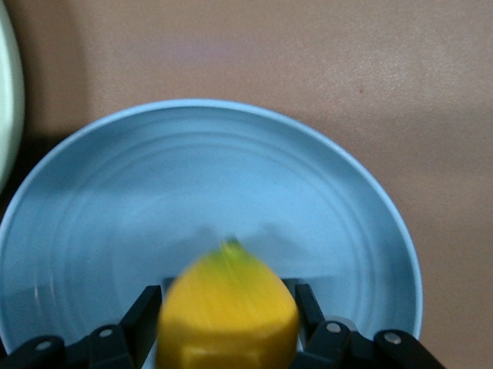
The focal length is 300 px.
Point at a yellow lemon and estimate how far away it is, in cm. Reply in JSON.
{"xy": [228, 314], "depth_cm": 10.8}
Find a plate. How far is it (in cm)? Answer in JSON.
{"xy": [142, 191], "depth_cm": 14.3}
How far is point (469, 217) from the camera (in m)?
0.149
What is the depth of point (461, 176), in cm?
14.4
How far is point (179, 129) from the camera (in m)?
0.128
